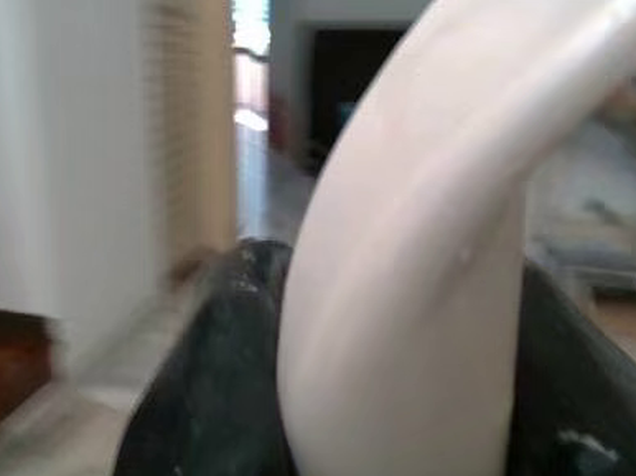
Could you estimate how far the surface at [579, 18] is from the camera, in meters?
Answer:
Roughly 0.070 m
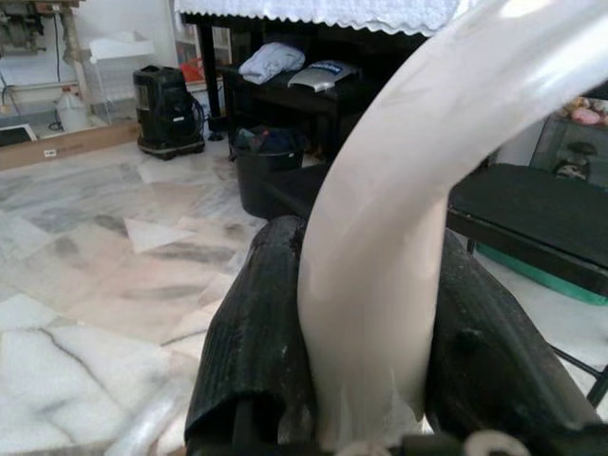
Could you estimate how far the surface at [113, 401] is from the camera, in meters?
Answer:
Roughly 0.762 m
